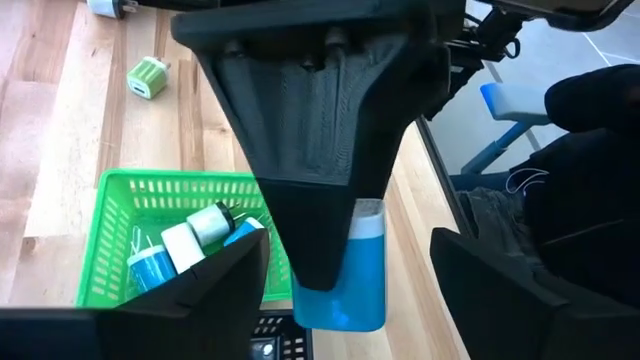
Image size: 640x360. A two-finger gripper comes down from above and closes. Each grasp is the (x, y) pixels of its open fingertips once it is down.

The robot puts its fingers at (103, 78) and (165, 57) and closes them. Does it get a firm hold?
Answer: No

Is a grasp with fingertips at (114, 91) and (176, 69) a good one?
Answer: Yes

